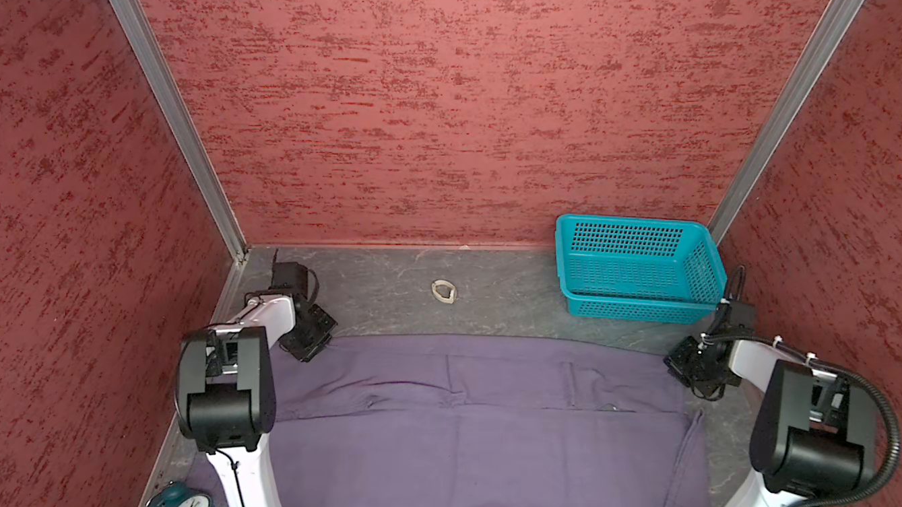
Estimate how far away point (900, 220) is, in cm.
74.2
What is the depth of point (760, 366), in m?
0.641
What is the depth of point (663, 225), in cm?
117.8
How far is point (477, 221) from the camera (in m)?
1.203
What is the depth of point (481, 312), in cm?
111.8
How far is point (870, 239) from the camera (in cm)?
78.9
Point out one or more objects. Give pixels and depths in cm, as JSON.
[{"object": "teal plastic basket", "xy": [611, 267], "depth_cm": 120.5}]
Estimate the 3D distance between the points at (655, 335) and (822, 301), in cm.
30.7
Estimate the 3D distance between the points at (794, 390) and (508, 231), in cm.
79.3
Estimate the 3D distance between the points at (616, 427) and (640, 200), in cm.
54.2
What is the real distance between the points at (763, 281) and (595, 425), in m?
0.501
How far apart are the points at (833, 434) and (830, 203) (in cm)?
55.0
